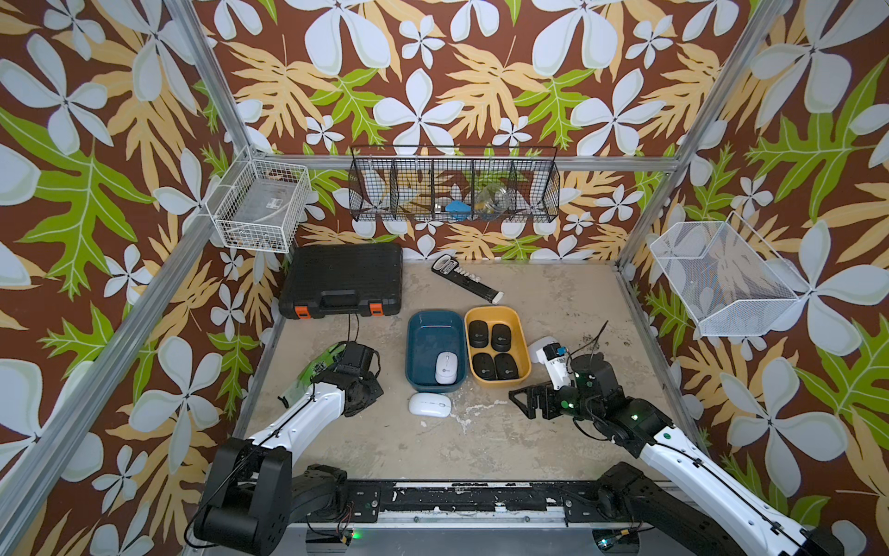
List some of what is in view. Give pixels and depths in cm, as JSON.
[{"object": "black mouse", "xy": [505, 369], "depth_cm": 92.7}, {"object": "black mouse", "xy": [501, 333], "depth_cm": 101.5}, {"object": "black mouse", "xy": [478, 331], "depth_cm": 102.2}, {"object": "teal plastic storage box", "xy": [429, 333], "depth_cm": 102.0}, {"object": "yellow plastic storage box", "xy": [510, 316], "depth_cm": 101.1}, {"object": "black mouse in yellow box", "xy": [483, 363], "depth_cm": 95.2}]
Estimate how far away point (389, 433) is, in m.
0.861
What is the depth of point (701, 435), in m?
0.897
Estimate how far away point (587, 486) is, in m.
0.774
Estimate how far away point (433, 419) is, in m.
0.878
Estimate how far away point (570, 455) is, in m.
0.827
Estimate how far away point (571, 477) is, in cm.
79.3
